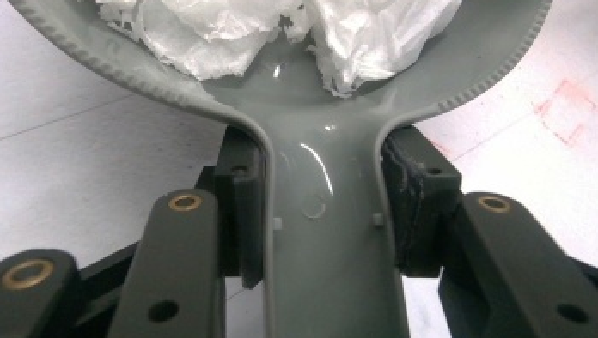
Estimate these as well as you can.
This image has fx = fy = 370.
Prompt: How much greater is the camera distance to pixel 550,28 than to pixel 440,187, in m? No need to be exact. Format: JSON
Response: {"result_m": 0.16}

Prompt: What is the true 3D distance from the grey handle at pixel 329,259 to pixel 550,28, in m? No need to be exact. Format: JSON
Response: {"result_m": 0.25}

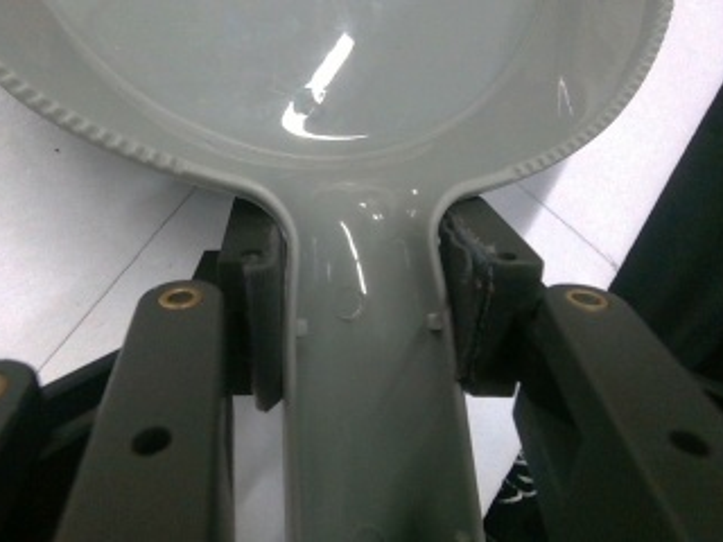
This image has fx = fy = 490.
Prompt: What is the true 3D distance from pixel 195,351 to the dustpan handle at pixel 369,373, in m? No need to be exact. Format: JSON
Response: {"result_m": 0.04}

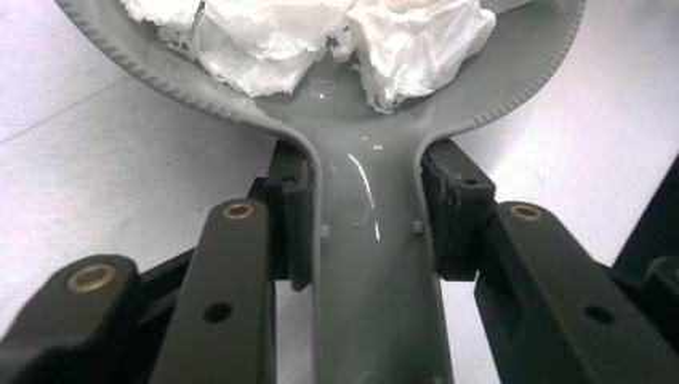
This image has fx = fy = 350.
Prompt: What is the true 3D distance from the scraps at pixel 321,40 to the dustpan handle at pixel 369,240, in m? No need to be exact. Format: JSON
Response: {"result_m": 0.07}

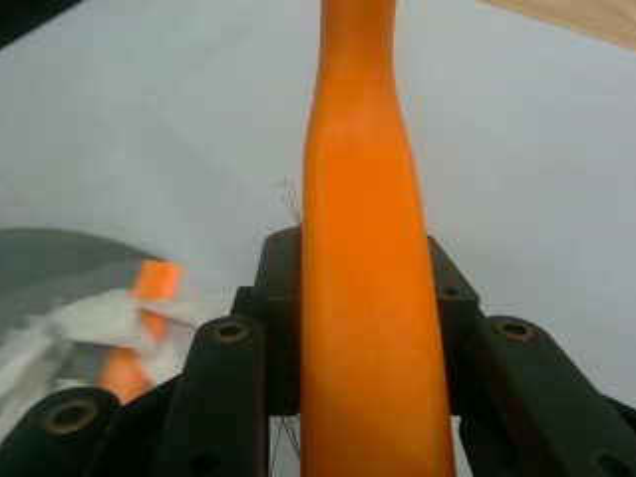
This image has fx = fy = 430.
Prompt: What is the true 3D distance from pixel 118,330 to the orange brush handle at pixel 370,299, in m? No need to be exact. Format: JSON
Response: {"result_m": 0.15}

